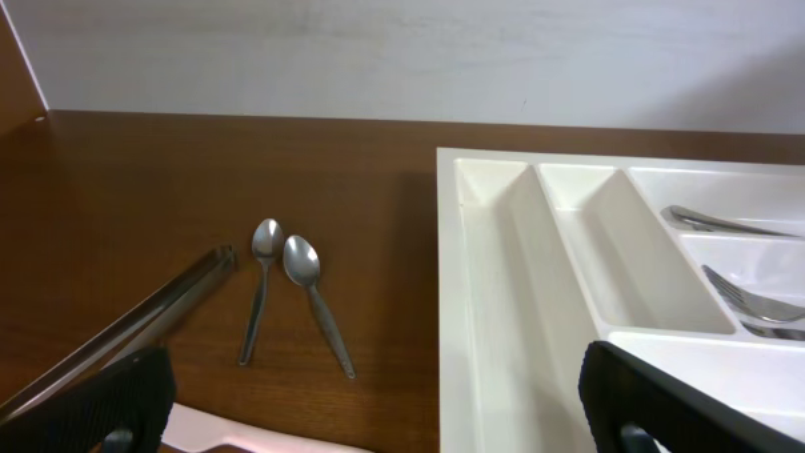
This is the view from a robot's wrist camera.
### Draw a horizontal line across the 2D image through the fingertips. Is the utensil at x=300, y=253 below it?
No.

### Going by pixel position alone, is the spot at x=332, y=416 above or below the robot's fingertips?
Below.

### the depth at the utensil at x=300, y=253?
348 mm.

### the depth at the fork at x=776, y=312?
321 mm.

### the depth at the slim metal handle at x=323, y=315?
322 mm.

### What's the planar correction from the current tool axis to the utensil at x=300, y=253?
Left by 64 mm / down by 109 mm.

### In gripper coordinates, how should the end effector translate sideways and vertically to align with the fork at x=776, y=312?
Right by 297 mm / down by 135 mm.

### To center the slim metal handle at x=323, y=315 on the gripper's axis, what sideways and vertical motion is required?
Left by 42 mm / down by 137 mm.

